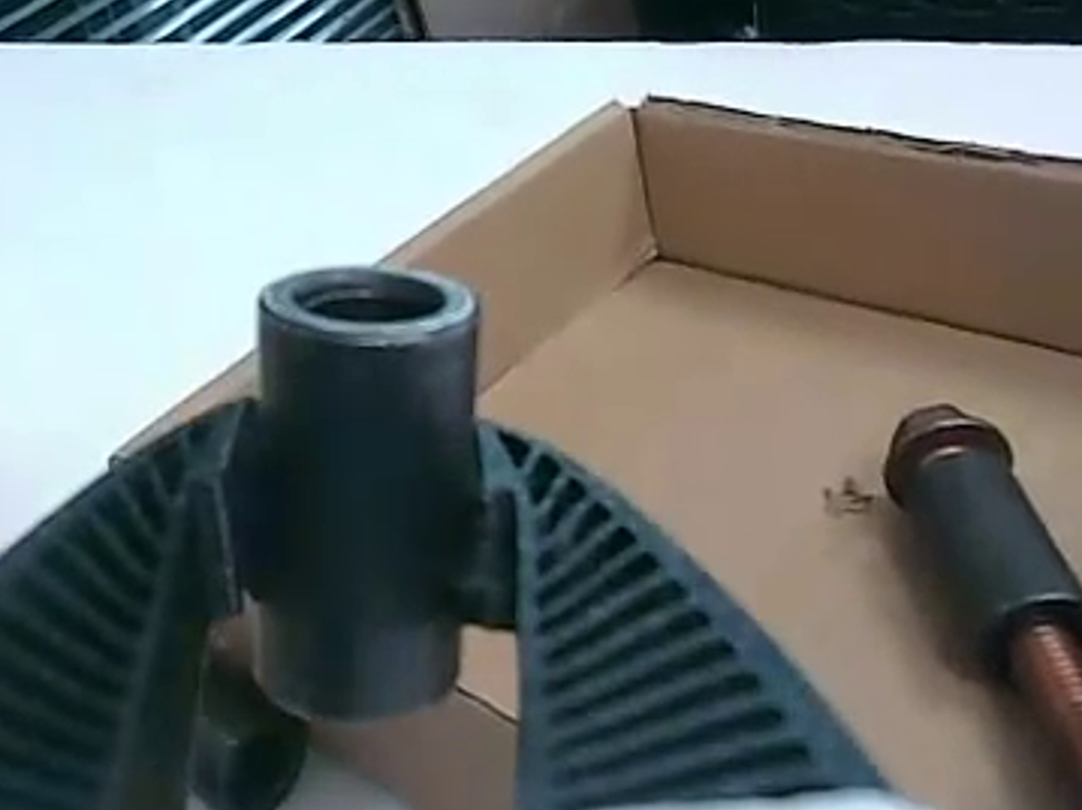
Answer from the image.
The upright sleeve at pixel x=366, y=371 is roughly 2 cm across.
